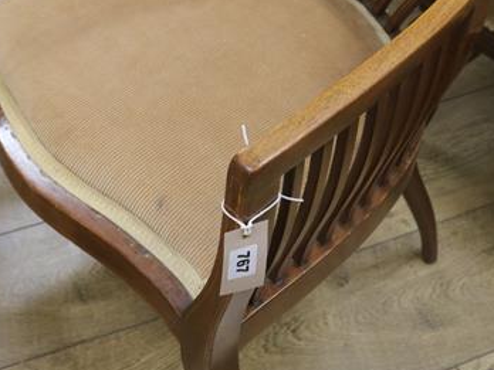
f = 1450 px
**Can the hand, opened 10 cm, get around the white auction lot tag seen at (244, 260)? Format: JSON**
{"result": true}

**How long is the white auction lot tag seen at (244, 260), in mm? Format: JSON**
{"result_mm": 72}

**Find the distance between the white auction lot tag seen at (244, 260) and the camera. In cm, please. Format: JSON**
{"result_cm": 136.2}

